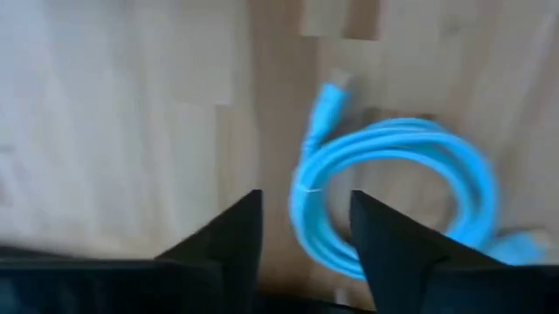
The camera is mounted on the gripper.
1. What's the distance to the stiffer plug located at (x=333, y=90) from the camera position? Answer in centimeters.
17.7 cm
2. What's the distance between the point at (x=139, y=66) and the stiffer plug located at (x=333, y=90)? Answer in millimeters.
140 mm
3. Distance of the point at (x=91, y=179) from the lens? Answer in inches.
9.8 in
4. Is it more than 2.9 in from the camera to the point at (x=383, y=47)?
Yes
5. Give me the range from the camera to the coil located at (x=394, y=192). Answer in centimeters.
20.9 cm
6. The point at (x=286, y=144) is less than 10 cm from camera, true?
No
